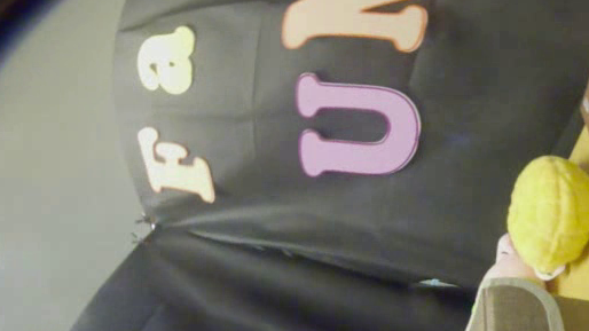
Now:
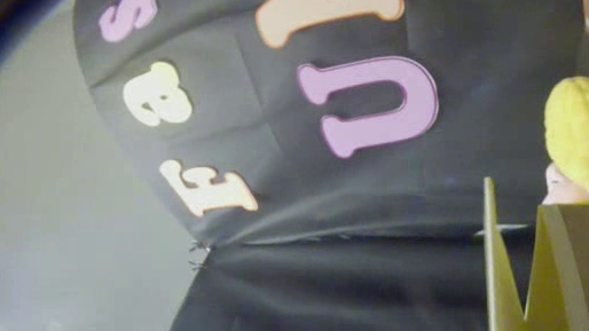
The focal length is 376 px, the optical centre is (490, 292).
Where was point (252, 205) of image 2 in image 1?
[209, 196]
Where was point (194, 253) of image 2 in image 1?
[139, 226]
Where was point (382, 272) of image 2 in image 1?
[312, 296]
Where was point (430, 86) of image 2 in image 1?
[414, 128]
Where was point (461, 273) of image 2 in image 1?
[390, 317]
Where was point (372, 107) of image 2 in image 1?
[355, 133]
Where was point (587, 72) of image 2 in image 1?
[565, 153]
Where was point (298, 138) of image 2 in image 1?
[275, 143]
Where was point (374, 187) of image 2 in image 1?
[330, 212]
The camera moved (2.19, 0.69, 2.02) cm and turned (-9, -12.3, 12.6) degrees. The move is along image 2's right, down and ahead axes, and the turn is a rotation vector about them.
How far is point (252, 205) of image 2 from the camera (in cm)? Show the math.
Same point in image 1: (209, 196)
Lens distortion: too large to triangulate
Estimated depth ≈ 102.9 cm
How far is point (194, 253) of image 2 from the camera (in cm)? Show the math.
Same point in image 1: (139, 226)
Lens distortion: too large to triangulate
Estimated depth ≈ 120.1 cm
